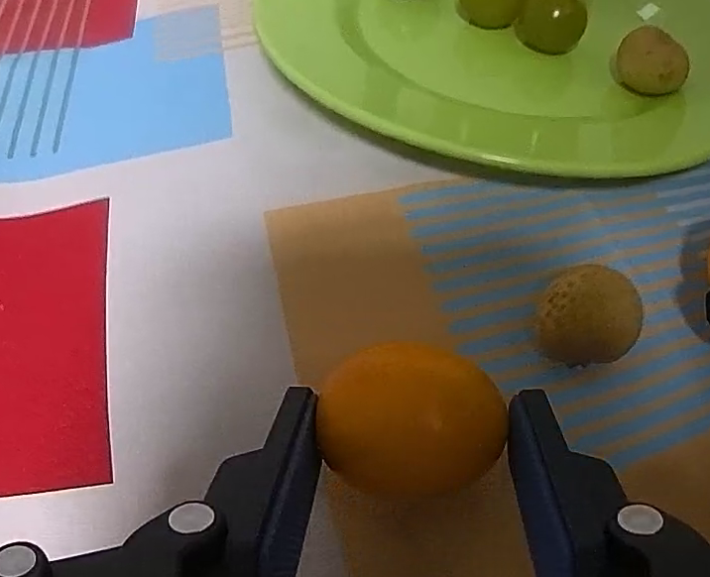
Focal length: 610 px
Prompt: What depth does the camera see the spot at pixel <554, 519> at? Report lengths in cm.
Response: 7.9

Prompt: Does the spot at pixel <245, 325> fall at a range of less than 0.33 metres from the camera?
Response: Yes

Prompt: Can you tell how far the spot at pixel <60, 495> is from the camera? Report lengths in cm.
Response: 13.0

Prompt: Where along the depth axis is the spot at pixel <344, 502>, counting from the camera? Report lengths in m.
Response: 0.132

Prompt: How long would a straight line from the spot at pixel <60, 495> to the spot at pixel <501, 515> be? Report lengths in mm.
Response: 104

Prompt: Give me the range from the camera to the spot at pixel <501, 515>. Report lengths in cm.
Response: 12.8

